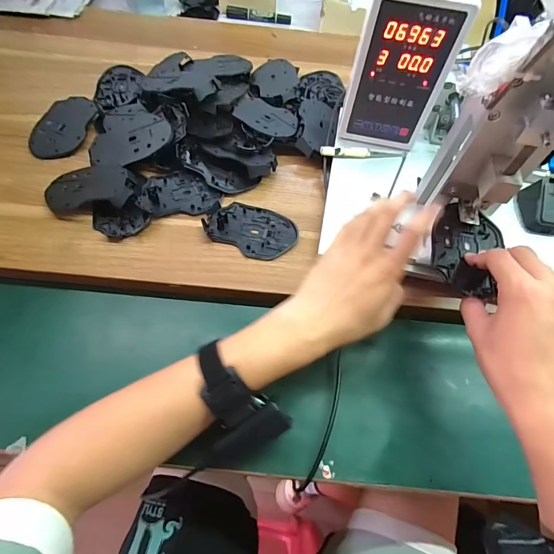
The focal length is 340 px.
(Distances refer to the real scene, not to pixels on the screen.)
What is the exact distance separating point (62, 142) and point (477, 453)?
2.118 ft

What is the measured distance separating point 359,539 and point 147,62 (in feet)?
2.688

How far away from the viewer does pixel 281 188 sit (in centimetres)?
47.5

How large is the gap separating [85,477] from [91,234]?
0.872ft

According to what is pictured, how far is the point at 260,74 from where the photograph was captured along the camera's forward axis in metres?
0.582

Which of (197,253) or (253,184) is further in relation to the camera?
(253,184)

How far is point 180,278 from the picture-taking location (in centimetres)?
40.0

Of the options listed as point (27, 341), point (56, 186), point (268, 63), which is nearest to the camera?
point (27, 341)

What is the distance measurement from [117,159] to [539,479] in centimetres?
54.0

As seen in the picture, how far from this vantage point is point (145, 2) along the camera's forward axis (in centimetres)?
70.1

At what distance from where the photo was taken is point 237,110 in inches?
20.28

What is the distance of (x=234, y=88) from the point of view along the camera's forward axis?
0.551 meters

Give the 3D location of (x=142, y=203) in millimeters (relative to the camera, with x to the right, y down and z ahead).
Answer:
(-170, -93, 431)

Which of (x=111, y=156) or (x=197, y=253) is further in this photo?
(x=111, y=156)

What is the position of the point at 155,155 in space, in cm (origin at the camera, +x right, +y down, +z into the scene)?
(-16.6, -16.4, 46.4)

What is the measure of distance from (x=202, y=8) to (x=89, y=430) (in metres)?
0.854

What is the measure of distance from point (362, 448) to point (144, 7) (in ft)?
2.908

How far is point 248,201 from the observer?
457 millimetres

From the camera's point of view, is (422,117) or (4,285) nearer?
(4,285)

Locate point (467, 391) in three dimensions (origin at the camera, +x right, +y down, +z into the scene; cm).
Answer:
(21.2, 12.7, 38.5)

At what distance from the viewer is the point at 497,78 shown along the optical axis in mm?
264

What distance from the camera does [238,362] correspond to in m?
0.291

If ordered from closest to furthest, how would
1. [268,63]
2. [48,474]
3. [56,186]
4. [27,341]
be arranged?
[48,474]
[27,341]
[56,186]
[268,63]
